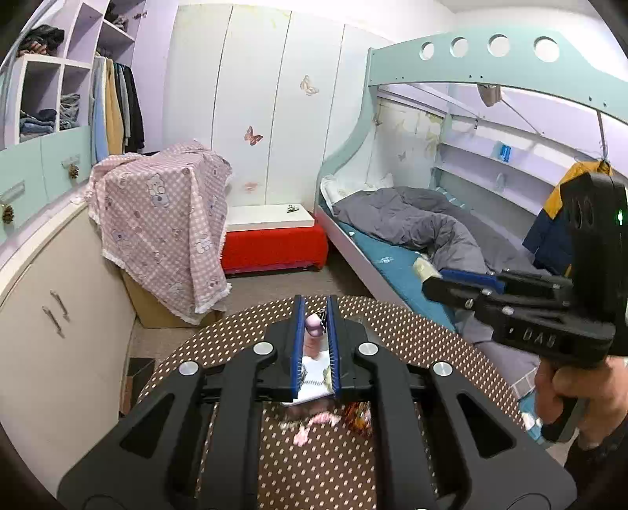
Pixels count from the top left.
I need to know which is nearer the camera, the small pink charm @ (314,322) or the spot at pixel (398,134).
the small pink charm @ (314,322)
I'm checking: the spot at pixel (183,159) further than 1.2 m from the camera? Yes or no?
no
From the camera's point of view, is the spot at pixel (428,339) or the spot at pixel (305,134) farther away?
the spot at pixel (305,134)
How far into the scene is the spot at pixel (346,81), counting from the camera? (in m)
about 1.44 m
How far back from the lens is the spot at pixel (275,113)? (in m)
about 1.42 m
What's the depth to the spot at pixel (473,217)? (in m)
about 1.31 m
